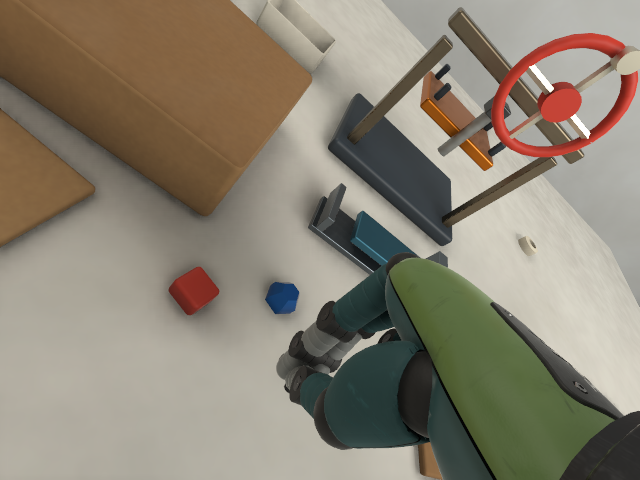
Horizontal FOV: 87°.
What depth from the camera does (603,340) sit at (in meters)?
0.734

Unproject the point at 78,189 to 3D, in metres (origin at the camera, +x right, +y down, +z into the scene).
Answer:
(-0.153, -0.032, 0.212)

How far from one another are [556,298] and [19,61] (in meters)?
0.847

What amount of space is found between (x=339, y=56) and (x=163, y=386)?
0.585 metres

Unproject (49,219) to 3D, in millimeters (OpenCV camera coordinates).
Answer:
(-163, -12, 201)

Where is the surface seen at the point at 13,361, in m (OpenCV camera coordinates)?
(-0.149, 0.059, 0.163)

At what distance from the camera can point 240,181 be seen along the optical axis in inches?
12.18

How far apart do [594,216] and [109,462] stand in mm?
1942

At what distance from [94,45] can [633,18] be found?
1534 millimetres

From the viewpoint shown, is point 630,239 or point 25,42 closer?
point 25,42

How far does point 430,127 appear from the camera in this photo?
0.710 meters

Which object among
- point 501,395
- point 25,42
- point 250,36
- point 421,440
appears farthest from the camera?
point 250,36

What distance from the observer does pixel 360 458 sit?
25.0cm

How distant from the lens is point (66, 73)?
8.06 inches

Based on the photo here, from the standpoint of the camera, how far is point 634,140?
1287 mm

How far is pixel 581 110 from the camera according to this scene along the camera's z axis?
1.265m

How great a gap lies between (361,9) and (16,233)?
887 millimetres

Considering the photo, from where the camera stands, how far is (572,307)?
0.713m

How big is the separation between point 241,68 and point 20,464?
278 mm

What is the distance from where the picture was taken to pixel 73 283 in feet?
0.635

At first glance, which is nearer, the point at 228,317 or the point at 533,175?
the point at 228,317

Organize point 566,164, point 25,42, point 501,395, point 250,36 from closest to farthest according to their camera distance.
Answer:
point 501,395 < point 25,42 < point 250,36 < point 566,164
